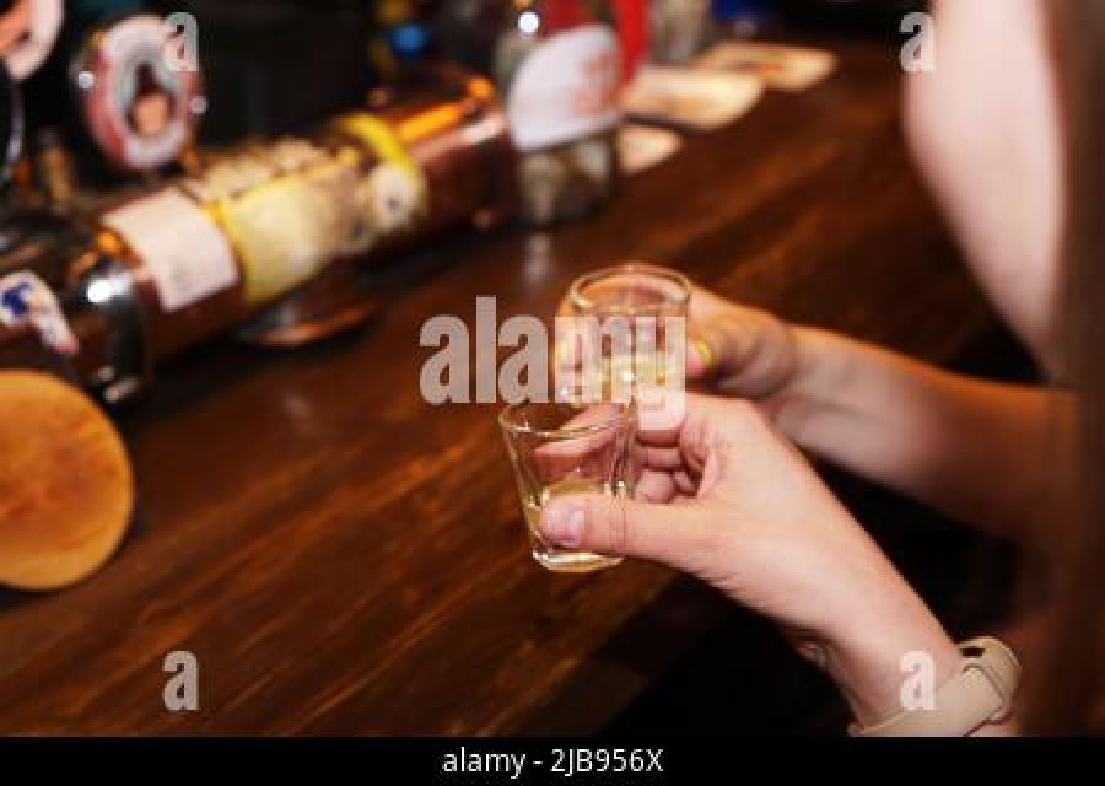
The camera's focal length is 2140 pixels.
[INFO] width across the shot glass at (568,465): 4.3 centimeters
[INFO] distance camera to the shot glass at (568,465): 72.7 centimeters
